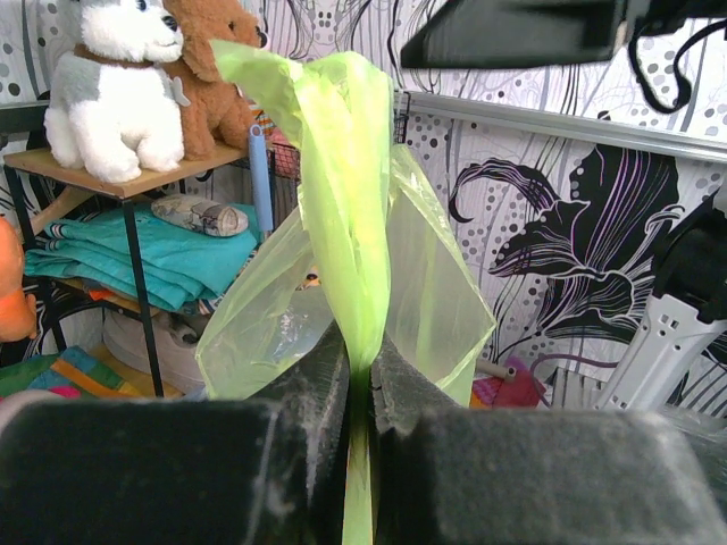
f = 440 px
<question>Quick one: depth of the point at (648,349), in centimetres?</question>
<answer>around 50.9 cm</answer>
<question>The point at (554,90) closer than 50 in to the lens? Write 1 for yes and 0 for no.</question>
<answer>1</answer>
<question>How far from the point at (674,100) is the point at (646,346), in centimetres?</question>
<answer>around 35.9 cm</answer>
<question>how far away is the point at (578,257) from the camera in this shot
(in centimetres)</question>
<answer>around 76.5 cm</answer>
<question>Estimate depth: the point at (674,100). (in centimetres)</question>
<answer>around 61.0 cm</answer>
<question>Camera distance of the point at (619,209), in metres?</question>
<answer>around 0.703 m</answer>
